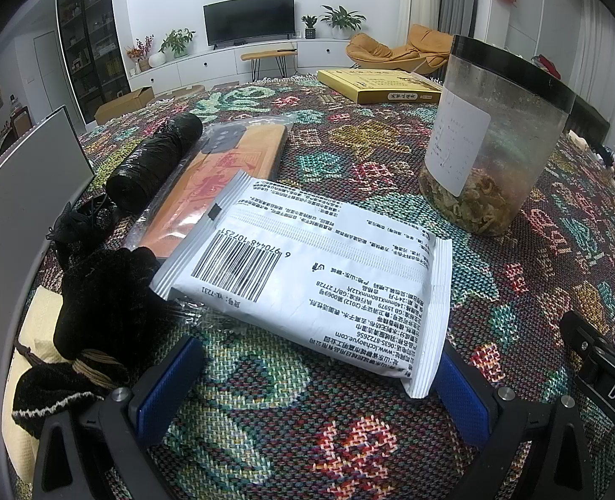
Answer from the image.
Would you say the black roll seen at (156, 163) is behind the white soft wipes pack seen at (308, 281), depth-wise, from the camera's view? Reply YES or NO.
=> YES
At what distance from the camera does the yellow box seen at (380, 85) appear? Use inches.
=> Along the camera's viewing axis, the yellow box seen at (380, 85) is 11.7 inches out.
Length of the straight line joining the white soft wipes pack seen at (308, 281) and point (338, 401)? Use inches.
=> A straight line from the white soft wipes pack seen at (308, 281) to point (338, 401) would be 2.0 inches long.
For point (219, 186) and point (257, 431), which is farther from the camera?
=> Checking point (219, 186) against point (257, 431), the farther from the camera turns out to be point (219, 186).
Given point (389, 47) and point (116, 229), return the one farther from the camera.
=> When point (389, 47) and point (116, 229) are compared by camera distance, the farther is point (389, 47).
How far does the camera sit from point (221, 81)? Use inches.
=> As far as I can tell, point (221, 81) is 83.4 inches from the camera.
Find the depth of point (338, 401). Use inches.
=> The depth of point (338, 401) is 3.7 inches.
